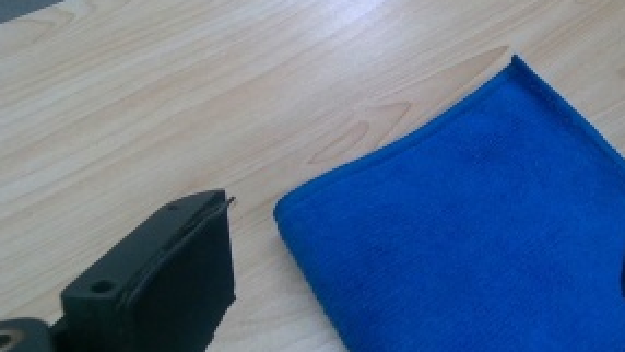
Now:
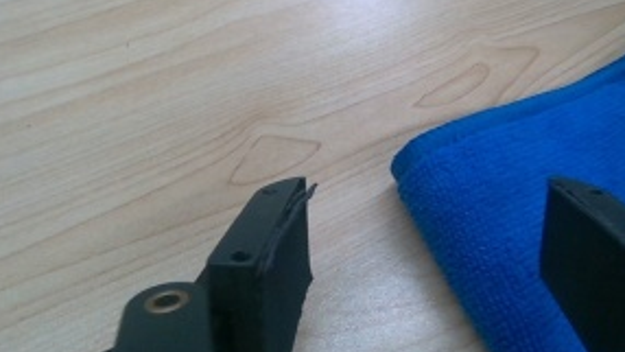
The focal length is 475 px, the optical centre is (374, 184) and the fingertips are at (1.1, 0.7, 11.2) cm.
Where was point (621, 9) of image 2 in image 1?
[484, 58]
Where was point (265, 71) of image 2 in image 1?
[198, 150]
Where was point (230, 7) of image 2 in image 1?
[172, 103]
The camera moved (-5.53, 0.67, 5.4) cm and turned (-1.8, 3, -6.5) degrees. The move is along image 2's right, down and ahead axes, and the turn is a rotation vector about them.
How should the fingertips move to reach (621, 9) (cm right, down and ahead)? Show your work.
In image 1: (484, 58)
Lens distortion: small
Without the rotation = (484, 58) rotated by (1.8, -3, 6.5) degrees = (473, 55)
Parallax in x = 473 − 621 = -148 px
Pixels from centre = 473 − 374 = 99 px
Depth = (focal length × move right − pixels from centre × move ahead) / parallax = (475 × (-5.53) − 99 × 5.4) / (-148) = (-2626.75 − 534.6) / (-148) = -3161.35 / (-148) = 21.4 cm
Right of the camera ≈ 11.3 cm
Down from the camera ≈ -8.0 cm
From the fingertips = (right, down, depth) − fingertips = (11.3, -8.0, 21.4) − (1.1, 0.7, 11.2) = (10.2, -8.7, 10.2) cm
Between the fingers? no
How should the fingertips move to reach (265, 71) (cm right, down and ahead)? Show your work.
In image 1: (198, 150)
Lens distortion: small
Without the rotation = (198, 150) rotated by (1.8, -3, 6.5) degrees = (175, 112)
Parallax in x = 175 − 265 = -90 px
Pixels from centre = 175 − 374 = -199 px
Depth = (focal length × move right − pixels from centre × move ahead) / parallax = (475 × (-5.53) − (-199) × 5.4) / (-90) = (-2626.75 − (-1074.6)) / (-90) = -1552.15 / (-90) = 17.2 cm
Right of the camera = (x − centre x) × depth / focal length = (265 − 374) × 17.2 / 475 = -3.9 cm
Down from the camera = (y − centre y) × depth / focal length = (71 − 184) × 17.2 / 475 = -4.1 cm
From the fingertips = (right, down, depth) − fingertips = (-3.9, -4.1, 17.2) − (1.1, 0.7, 11.2) = (-5.0, -4.8, 6.0) cm
Between the fingers? no
